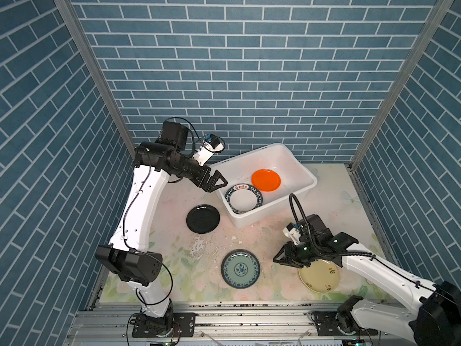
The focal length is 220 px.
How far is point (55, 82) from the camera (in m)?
0.69
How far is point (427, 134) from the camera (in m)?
0.79
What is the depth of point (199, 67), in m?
0.87
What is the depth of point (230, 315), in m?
0.78
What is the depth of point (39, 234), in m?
0.63
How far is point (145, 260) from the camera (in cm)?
45.1
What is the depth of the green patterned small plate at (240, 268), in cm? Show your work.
Edge pixels: (226, 254), (253, 282)
True size ≈ 14.8 cm
Apparent size = √((253 − 226)² + (282 − 254)²) = 39 px
Depth = focal length × true size / apparent size = 220 × 14.8 / 39 = 83.5 cm
